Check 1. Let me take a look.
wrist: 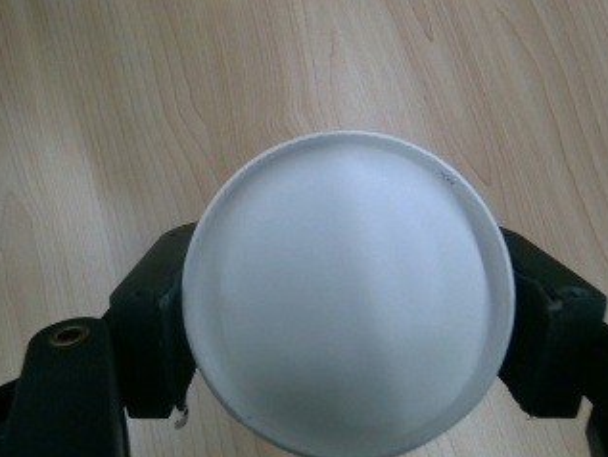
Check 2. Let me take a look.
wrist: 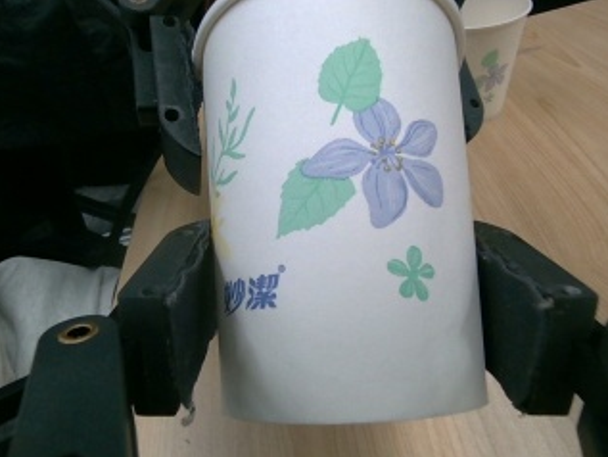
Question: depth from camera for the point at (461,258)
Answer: 78 mm.

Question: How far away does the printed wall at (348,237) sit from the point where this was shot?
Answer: 71 mm.

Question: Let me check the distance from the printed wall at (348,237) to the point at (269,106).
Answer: 28 mm.

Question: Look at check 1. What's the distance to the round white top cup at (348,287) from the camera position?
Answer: 75 mm.

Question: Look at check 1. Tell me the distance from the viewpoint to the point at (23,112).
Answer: 266 mm.

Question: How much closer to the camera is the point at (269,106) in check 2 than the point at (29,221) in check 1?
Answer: 180 mm.

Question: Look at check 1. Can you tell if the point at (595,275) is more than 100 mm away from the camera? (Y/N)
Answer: Y.

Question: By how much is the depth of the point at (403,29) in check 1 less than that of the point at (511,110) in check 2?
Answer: 78 mm.

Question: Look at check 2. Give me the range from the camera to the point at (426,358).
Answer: 68 mm.

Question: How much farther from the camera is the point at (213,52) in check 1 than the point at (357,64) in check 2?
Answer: 192 mm.

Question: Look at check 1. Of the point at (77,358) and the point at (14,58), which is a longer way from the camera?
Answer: The point at (14,58).

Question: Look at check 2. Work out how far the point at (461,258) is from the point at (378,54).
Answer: 40 mm.

